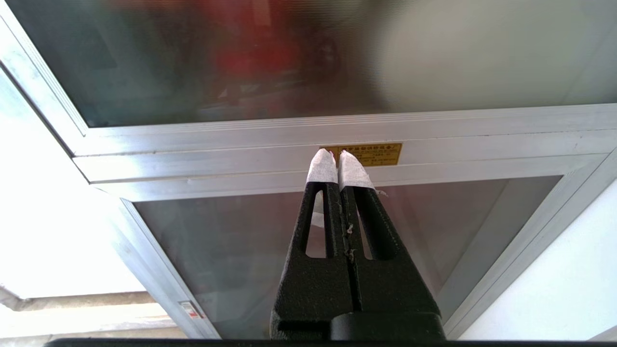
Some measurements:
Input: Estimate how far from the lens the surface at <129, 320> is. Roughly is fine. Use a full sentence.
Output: Measured from the camera, the surface at <129, 320> is 109 centimeters away.
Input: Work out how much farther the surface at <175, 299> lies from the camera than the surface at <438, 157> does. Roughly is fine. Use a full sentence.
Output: The front-to-back separation from the surface at <438, 157> back to the surface at <175, 299> is 21 centimeters.
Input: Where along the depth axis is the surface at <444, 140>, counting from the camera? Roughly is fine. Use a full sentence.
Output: Measured from the camera, the surface at <444, 140> is 34 centimeters away.
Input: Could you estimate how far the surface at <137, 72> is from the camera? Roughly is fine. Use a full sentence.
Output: From the lens, the surface at <137, 72> is about 27 centimeters away.
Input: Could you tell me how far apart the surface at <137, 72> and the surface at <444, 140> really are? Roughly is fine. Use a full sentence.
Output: The segment joining the surface at <137, 72> and the surface at <444, 140> has a length of 31 centimeters.
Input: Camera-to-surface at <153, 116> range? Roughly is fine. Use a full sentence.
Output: From the viewpoint of this photo, the surface at <153, 116> is 30 centimeters away.
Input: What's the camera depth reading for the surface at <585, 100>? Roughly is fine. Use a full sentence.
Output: The surface at <585, 100> appears at a camera distance of 34 centimeters.
